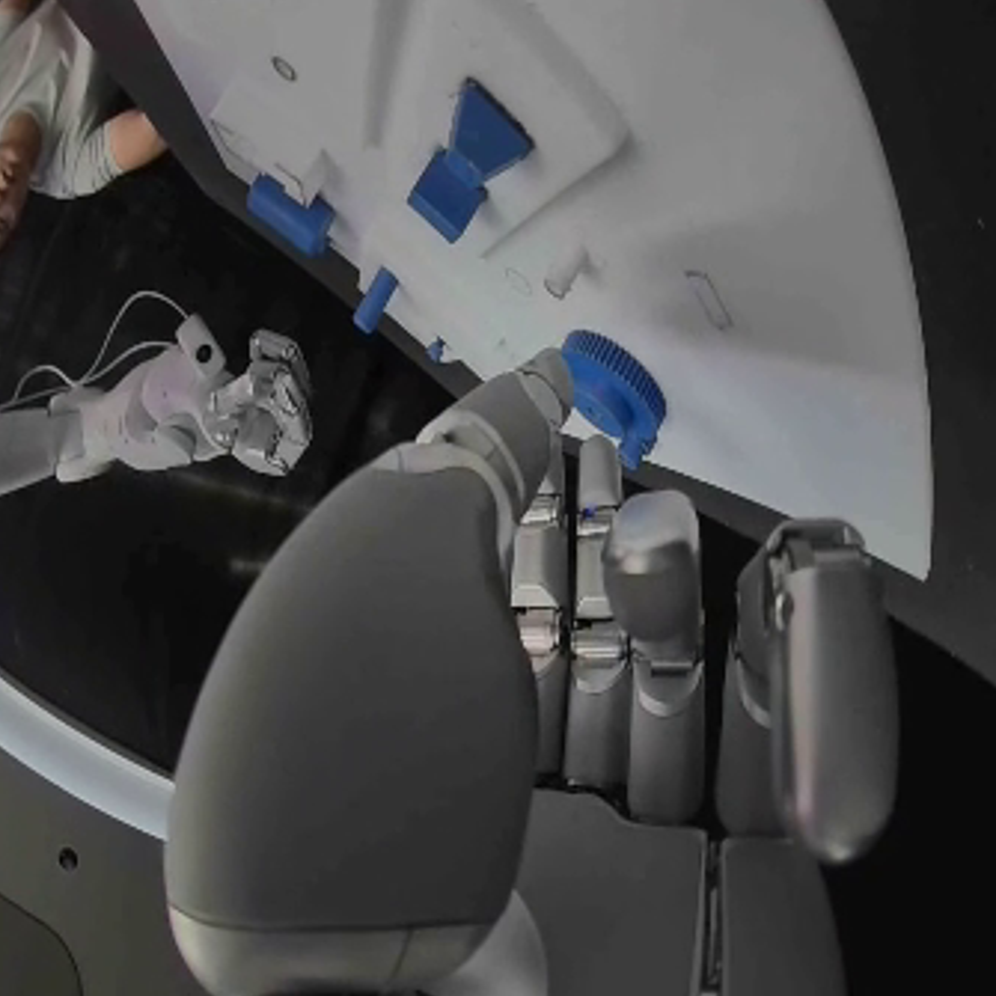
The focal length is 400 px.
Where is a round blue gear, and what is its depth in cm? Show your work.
Location: (616, 387)
Edges: (568, 337), (656, 441)
Span in the image = √((656 − 568)² + (441 − 337)²) = 136 px
Physical span ≈ 6.1 cm
Depth = focal length × physical span ÷ span in the image = 400 × 6.1 ÷ 136 = 17.9 cm
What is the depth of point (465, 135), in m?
0.081
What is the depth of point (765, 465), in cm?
14.9
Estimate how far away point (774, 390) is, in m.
0.111
